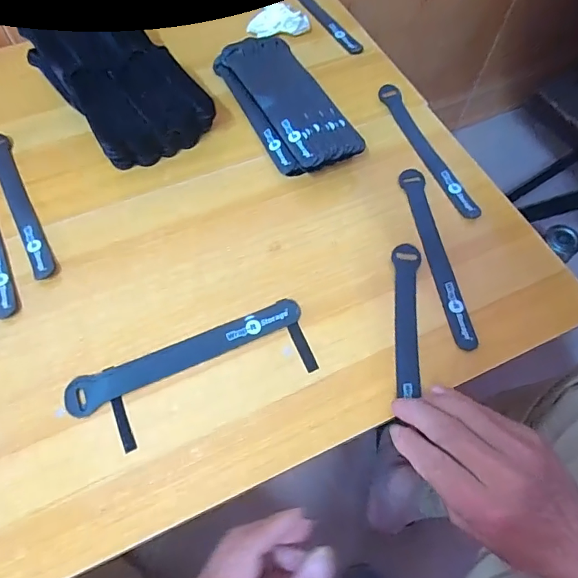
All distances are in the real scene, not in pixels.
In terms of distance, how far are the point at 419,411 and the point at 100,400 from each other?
246 millimetres

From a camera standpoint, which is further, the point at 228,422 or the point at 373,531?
the point at 373,531

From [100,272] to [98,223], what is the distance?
57 mm

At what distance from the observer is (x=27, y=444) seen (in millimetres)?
351

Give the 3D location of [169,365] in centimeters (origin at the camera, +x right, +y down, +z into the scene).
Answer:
(-9.9, 6.3, 37.8)

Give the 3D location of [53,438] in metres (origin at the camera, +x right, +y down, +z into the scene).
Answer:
(-0.181, 0.115, 0.350)

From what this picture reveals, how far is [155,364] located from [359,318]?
0.180 metres

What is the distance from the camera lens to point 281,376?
376 mm

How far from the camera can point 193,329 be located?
1.279ft

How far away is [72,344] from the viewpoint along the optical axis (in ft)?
1.266

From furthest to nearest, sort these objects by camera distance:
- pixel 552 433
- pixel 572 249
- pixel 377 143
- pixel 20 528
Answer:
1. pixel 572 249
2. pixel 377 143
3. pixel 552 433
4. pixel 20 528

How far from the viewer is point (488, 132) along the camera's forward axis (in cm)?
122.2

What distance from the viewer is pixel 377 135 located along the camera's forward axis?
0.508 m

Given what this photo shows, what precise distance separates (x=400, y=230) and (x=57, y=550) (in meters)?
0.381

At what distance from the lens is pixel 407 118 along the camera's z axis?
0.517m

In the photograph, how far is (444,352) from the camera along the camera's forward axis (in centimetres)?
38.8

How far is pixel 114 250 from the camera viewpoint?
0.433m

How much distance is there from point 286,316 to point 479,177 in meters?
0.260

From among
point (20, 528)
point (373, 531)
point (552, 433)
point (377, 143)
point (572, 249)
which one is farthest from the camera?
point (572, 249)

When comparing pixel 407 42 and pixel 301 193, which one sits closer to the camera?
pixel 301 193

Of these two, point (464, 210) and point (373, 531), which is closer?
point (464, 210)

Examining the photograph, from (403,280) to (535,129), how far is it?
1135mm

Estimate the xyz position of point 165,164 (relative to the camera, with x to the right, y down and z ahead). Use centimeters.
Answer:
(-13.2, -13.4, 48.7)
